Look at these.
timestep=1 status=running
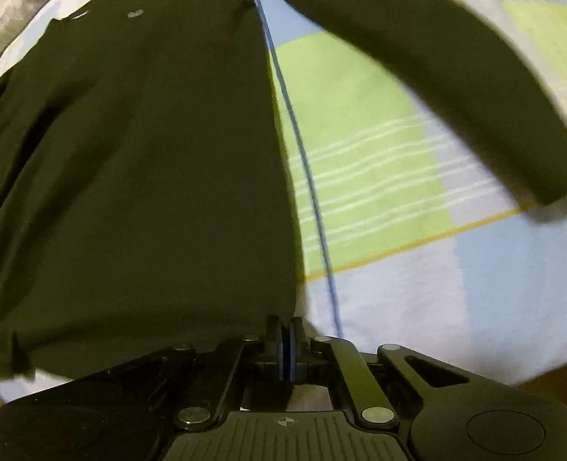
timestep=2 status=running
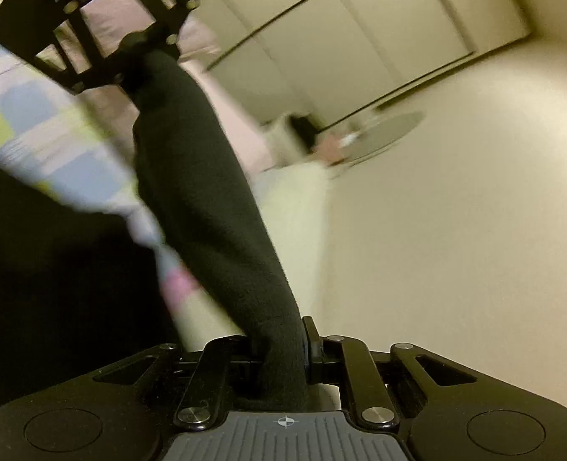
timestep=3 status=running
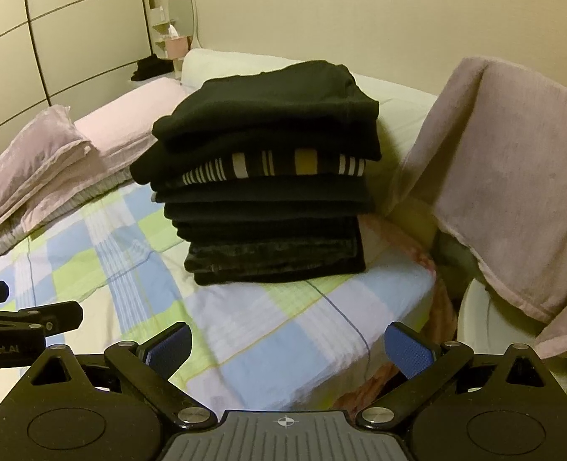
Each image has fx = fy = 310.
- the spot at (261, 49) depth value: 43.7 inches
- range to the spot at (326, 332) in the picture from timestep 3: 18.8 inches
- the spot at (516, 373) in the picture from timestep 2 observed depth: 14.2 inches
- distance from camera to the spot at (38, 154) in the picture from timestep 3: 28.6 inches
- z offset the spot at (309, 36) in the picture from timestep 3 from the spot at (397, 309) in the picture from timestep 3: 15.3 inches
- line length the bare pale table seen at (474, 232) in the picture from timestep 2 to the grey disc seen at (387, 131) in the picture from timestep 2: 40.0 inches
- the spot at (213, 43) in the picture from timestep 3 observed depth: 53.8 inches
